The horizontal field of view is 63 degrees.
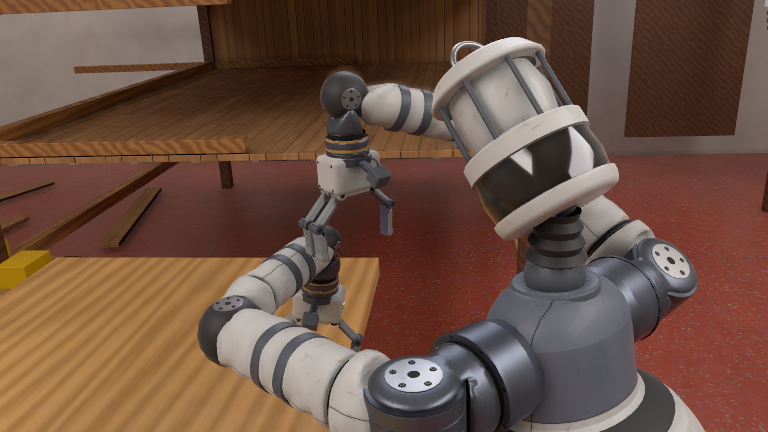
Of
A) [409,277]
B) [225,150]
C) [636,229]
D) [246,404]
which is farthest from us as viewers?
[409,277]

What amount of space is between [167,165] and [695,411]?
3.193 m

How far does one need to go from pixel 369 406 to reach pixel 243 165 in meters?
5.347

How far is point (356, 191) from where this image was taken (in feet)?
3.021

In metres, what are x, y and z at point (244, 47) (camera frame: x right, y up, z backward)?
(-1.047, 1.264, -4.715)

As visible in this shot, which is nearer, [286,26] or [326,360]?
[326,360]

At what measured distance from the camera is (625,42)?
16.986 ft

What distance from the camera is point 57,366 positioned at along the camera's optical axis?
129.0cm

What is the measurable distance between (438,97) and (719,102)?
4745 mm

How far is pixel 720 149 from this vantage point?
212.46 inches

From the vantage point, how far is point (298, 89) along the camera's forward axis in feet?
11.894

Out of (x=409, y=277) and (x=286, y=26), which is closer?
(x=409, y=277)

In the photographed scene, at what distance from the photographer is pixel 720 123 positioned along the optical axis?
4754 millimetres

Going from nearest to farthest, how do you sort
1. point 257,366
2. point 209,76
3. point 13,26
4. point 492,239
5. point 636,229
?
point 257,366 → point 636,229 → point 492,239 → point 209,76 → point 13,26

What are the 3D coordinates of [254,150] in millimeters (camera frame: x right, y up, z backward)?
(-469, 237, -2276)

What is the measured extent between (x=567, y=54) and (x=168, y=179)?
3.429 metres

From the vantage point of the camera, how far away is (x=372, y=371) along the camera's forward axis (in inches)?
25.37

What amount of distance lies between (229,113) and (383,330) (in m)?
1.258

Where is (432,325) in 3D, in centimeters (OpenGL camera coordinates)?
(22.4, -50.6, -290.7)

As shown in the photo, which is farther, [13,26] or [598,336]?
[13,26]

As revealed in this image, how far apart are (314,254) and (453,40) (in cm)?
389.4

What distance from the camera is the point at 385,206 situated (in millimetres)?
997

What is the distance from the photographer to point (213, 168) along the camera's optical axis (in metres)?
5.697
